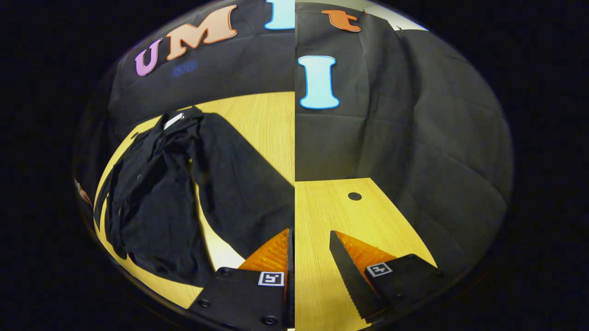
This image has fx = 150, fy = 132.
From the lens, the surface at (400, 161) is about 656 millimetres away.
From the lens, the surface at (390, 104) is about 519 millimetres away.
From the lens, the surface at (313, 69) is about 478 millimetres away.
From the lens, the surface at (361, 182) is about 613 millimetres away.
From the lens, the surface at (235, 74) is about 487 millimetres away.
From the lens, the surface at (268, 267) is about 73 millimetres away.
